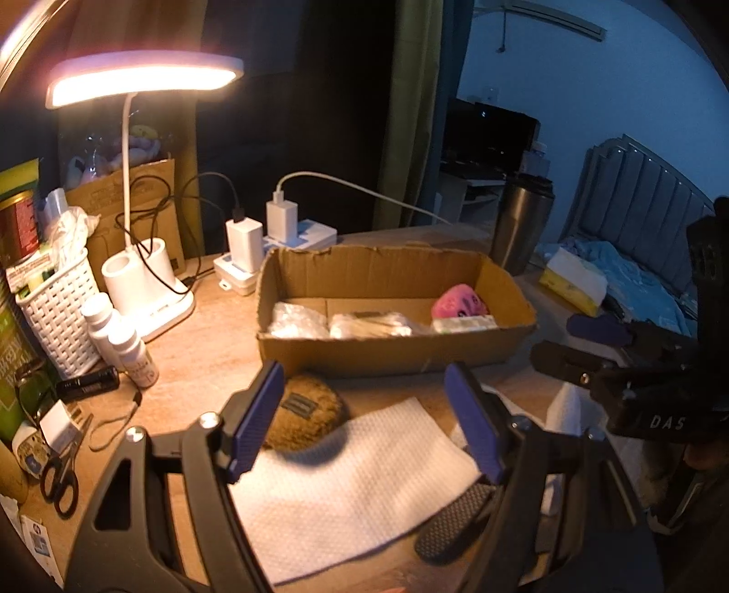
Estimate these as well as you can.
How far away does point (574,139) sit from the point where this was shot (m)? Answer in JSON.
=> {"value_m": 1.300}
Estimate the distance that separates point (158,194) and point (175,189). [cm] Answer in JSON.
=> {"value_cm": 10.8}
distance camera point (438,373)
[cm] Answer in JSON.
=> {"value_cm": 26.3}
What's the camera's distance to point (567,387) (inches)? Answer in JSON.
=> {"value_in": 7.7}
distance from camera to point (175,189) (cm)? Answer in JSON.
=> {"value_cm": 35.0}
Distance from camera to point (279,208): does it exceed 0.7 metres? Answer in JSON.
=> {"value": false}
